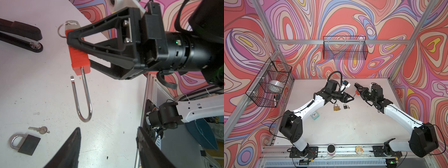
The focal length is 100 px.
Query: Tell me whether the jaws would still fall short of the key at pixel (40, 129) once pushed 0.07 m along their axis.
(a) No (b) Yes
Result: (b) Yes
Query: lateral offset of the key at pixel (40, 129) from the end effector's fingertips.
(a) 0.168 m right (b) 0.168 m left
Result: (b) 0.168 m left
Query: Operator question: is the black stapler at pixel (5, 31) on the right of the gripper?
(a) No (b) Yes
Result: (a) No
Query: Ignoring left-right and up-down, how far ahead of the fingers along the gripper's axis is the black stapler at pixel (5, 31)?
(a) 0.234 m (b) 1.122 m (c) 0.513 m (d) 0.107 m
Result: (a) 0.234 m
